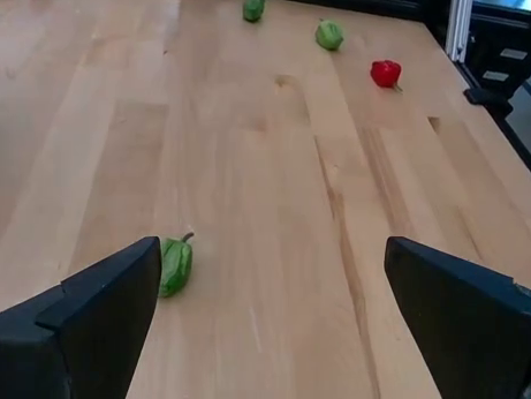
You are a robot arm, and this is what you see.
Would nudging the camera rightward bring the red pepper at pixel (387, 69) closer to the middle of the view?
yes
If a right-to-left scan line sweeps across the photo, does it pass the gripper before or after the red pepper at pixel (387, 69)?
after
